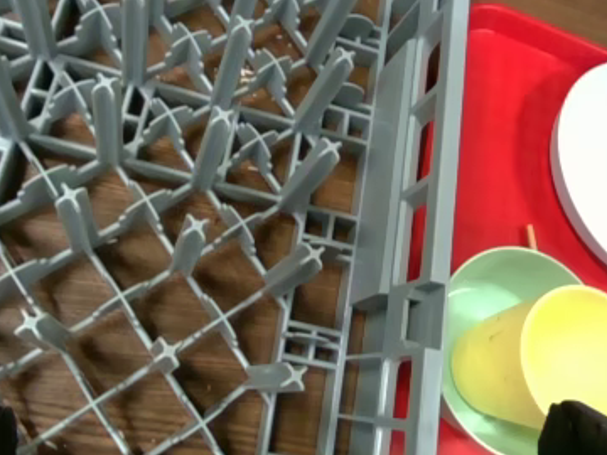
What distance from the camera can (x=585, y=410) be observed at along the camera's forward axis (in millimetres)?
86

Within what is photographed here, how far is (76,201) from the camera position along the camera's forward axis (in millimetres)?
215

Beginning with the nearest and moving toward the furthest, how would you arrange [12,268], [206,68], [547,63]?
[12,268] → [206,68] → [547,63]

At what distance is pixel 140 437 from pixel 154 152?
0.520ft

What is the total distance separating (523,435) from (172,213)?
241 millimetres

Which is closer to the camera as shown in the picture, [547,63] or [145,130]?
[145,130]

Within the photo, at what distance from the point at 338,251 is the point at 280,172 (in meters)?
0.059

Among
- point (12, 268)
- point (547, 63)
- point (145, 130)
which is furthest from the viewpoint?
point (547, 63)

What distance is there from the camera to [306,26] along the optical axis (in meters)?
0.370

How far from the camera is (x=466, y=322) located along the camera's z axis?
35.0cm

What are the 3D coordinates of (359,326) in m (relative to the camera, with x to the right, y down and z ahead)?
(0.032, 0.057, 0.316)

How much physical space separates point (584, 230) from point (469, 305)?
107 mm

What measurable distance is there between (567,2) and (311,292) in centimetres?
34.4

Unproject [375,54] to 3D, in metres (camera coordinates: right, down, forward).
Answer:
(0.048, -0.117, 0.374)

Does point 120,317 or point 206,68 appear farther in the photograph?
point 206,68

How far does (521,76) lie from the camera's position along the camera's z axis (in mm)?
424

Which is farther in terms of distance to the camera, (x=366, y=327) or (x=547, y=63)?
(x=547, y=63)

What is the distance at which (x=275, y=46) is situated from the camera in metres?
0.361

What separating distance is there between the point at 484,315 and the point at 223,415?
0.582 feet

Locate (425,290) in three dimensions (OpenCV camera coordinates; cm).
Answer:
(5.6, 2.9, 25.4)

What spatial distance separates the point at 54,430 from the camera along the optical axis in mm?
262

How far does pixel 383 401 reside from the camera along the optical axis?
0.852 feet

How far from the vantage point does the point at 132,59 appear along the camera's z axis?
0.294 m
